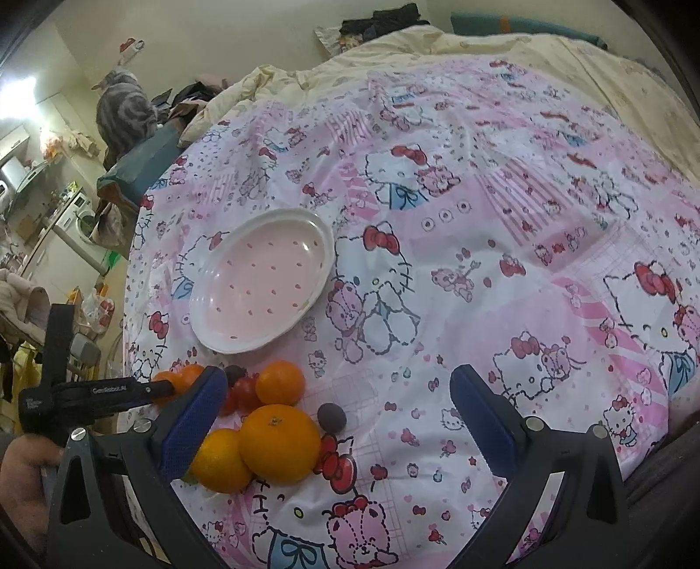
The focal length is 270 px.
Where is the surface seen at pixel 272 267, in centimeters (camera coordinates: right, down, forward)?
(-8.2, -3.0, 32.6)

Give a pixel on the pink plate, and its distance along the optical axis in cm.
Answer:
(263, 280), 31.9 cm

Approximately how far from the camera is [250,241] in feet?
1.159

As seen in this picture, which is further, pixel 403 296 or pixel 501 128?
pixel 501 128

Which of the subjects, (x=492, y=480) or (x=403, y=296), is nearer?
(x=492, y=480)

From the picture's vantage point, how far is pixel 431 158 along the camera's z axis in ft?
1.055

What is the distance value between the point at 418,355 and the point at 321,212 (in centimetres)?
23.2

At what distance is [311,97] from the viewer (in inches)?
27.38

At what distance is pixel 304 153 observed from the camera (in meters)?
0.455

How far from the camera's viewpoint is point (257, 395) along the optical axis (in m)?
0.209

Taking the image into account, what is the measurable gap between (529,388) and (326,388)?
0.529 feet

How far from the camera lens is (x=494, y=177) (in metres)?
0.258

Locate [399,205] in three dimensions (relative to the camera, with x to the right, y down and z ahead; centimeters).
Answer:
(6.7, -9.7, 28.8)

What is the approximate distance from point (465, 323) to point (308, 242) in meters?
0.199

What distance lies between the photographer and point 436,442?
15.4cm

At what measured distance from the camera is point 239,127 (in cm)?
61.9

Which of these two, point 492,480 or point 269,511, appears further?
point 269,511
